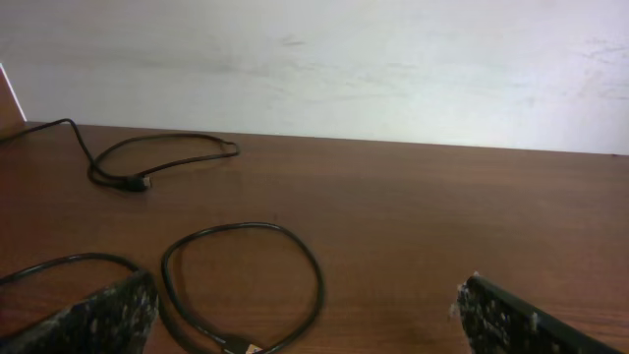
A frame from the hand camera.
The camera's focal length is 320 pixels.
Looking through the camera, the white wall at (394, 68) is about 564 millimeters away.
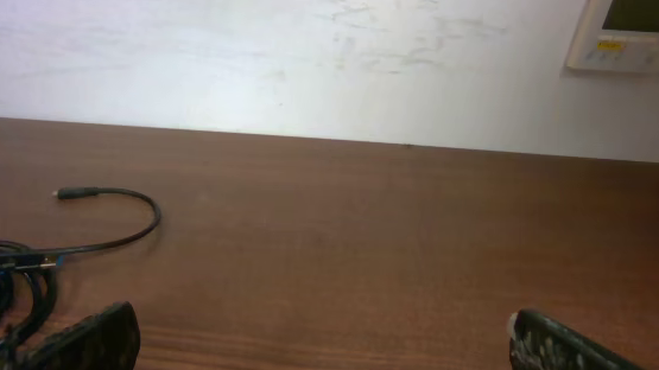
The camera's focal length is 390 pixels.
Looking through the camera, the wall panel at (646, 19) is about 515 millimeters away.
